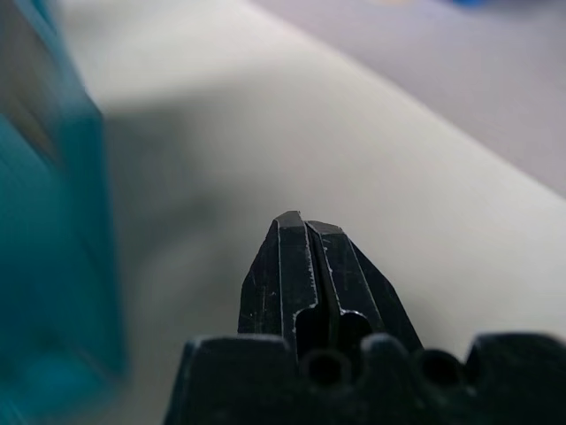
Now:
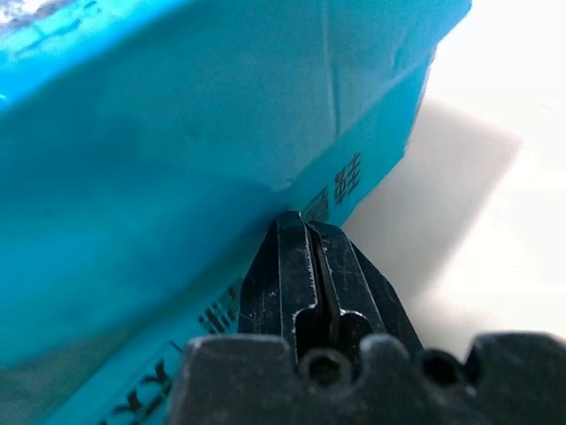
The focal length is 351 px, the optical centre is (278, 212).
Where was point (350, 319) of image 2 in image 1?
on the gripper
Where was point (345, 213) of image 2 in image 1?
hidden
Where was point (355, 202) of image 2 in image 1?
hidden
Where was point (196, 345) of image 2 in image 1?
on the gripper
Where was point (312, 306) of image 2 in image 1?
on the gripper
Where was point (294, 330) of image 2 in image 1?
on the gripper
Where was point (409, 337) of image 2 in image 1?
on the gripper
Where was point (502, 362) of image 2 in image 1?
on the gripper
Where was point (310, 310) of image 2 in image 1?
on the gripper
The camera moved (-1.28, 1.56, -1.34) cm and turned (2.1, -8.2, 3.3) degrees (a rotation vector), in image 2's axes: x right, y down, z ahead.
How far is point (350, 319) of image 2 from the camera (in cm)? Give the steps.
Same point in image 1: it moves with the camera, so can't triangulate
Depth by eye ≈ 6.2 cm
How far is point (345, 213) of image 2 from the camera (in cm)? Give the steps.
Same point in image 1: hidden, so can't triangulate
Depth by eye ≈ 14.1 cm
